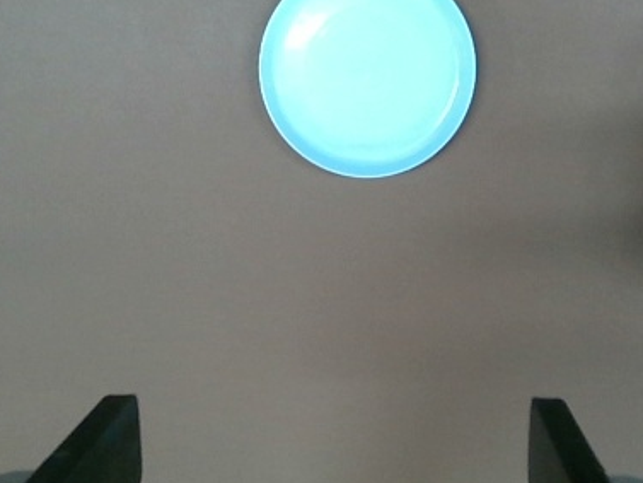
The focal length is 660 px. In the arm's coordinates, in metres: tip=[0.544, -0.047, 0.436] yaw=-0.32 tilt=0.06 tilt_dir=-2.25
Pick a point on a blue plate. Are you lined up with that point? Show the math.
Blue plate: at (367, 57)
Going straight down, the gripper lands at: (375, 182)
Offset right in the image ≈ -0.004 m
Offset up in the image ≈ 0.110 m
Image right, in the arm's axes = (cos(yaw), sin(yaw)) = (cos(-0.32), sin(-0.32)) = (0.949, -0.315)
Image up, in the arm's axes = (-sin(yaw), cos(yaw)) = (0.315, 0.949)
Move = offset right × image right + offset up × image up = -0.004 × (0.949, -0.315) + 0.110 × (0.315, 0.949) = (0.031, 0.106) m
Goal = tip + move = (0.544, -0.047) + (0.031, 0.106) = (0.575, 0.059) m
Length of the move = √(0.031² + 0.106²) = 0.110 m
Lined up (within 0.02 m)? 0.110 ≥ 0.02, so no
